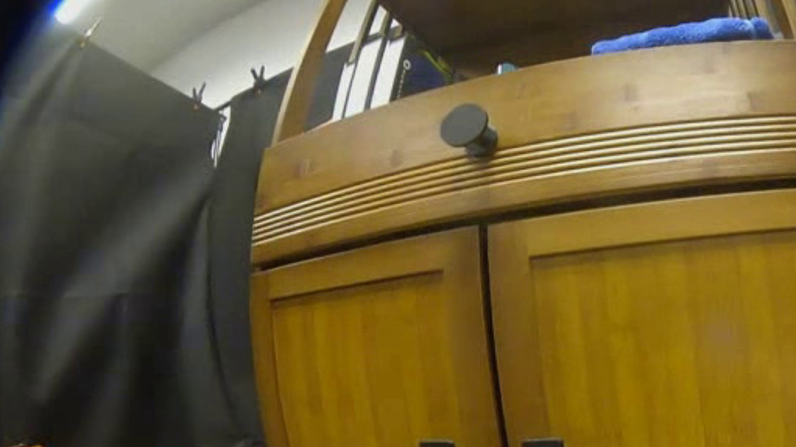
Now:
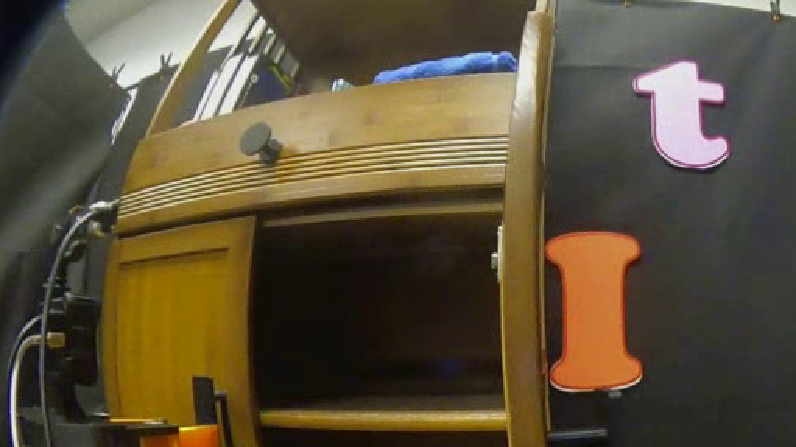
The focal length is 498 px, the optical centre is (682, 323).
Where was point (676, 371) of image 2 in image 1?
out of view
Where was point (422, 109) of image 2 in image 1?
[689, 82]
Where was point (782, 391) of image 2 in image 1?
out of view
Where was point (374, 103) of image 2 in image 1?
[617, 76]
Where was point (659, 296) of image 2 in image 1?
out of view
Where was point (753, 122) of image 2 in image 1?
out of view
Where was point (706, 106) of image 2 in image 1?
out of view
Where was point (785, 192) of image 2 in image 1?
out of view
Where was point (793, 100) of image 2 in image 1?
out of view
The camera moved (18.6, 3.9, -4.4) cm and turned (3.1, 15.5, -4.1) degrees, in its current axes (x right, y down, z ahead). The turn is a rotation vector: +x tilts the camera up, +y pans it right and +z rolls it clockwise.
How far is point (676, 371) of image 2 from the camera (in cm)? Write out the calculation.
Same point in image 1: out of view, so can't triangulate
Depth ≈ 93.1 cm
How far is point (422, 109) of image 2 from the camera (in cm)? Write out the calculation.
Same point in image 1: (689, 82)
Lens distortion: too large to triangulate
Depth ≈ 41.2 cm
